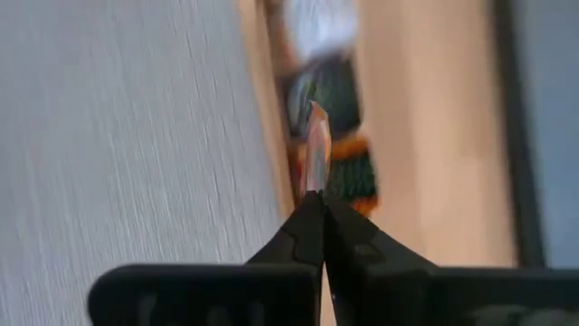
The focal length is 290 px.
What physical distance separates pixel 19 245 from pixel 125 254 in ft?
0.399

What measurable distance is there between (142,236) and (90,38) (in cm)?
24.6

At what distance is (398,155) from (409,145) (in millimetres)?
17

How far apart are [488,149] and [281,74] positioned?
0.829ft

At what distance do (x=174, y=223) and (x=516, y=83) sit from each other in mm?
427

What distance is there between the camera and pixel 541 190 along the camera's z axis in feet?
1.059

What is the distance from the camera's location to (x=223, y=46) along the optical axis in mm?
348

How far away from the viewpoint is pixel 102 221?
332 mm

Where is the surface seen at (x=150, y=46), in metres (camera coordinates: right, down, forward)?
(-0.165, -0.140, 0.349)

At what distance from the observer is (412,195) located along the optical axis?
0.333 metres

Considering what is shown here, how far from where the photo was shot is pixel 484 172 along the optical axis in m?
0.334

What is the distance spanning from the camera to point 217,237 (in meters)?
0.331

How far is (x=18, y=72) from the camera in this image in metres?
0.347

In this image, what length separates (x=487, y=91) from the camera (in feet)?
1.116

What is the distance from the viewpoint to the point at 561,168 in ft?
1.083

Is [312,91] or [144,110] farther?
[144,110]

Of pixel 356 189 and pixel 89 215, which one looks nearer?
pixel 356 189

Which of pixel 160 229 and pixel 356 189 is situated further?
pixel 160 229

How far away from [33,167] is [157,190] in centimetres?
15.0

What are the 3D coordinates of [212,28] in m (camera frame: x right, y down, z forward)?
(-0.091, -0.162, 0.350)

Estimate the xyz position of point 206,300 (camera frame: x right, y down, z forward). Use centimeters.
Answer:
(-1.0, 1.7, 3.6)
